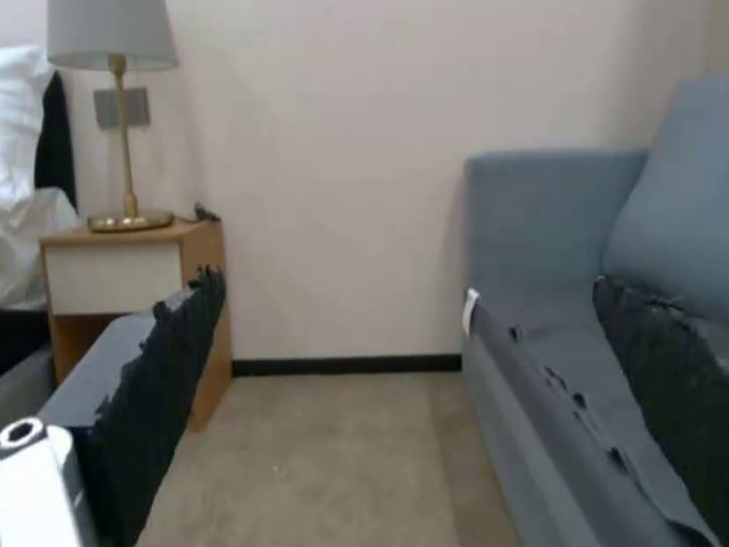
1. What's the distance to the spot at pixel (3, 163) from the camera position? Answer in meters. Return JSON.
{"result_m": 1.229}
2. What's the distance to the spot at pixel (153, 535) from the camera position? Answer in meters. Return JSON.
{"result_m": 0.925}
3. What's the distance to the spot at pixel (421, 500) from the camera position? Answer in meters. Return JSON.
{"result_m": 1.001}
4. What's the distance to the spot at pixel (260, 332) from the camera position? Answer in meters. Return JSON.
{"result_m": 1.570}
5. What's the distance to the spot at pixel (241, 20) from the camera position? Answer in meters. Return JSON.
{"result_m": 1.431}
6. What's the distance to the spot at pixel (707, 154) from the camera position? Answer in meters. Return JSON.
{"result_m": 0.980}
